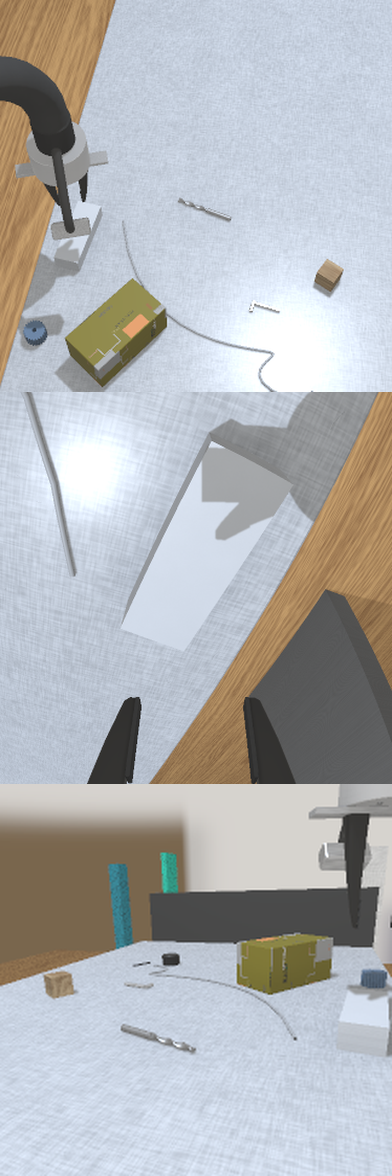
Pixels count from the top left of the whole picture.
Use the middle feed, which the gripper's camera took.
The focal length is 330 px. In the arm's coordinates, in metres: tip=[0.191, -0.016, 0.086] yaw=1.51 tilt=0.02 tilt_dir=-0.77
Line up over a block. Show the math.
Block: pixel (204, 541)
Where the gripper would land: (194, 568)
Error right in the picture ≈ 0.005 m
Error up in the picture ≈ 0.015 m
Picture right, in the arm's axes = (cos(yaw), sin(yaw)) = (cos(1.51), sin(1.51)) = (0.061, 0.998)
Picture up, in the arm's axes = (-sin(yaw), cos(yaw)) = (-0.998, 0.061)
Move = error right * picture right + error up * picture up = 0.005 * (0.061, 0.998) + 0.015 * (-0.998, 0.061) = (-0.015, 0.006) m
Goal = tip + move = (0.191, -0.016) + (-0.015, 0.006) = (0.176, -0.010) m
Distance to move = sqrt((-0.015)^2 + 0.006^2) = 0.016 m
Lined up before moving (within 0.02 m)? 0.016 < 0.02, so yes
